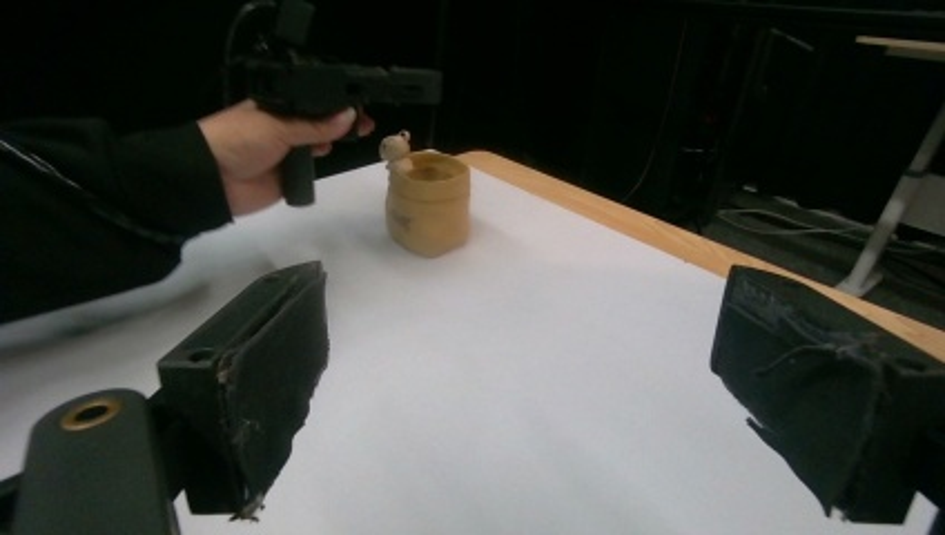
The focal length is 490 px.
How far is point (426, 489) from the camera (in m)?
0.256
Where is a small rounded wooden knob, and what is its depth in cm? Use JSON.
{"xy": [395, 146], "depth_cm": 42.9}
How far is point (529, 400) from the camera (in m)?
0.309
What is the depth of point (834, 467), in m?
0.068
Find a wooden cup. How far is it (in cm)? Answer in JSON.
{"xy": [426, 201], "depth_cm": 42.3}
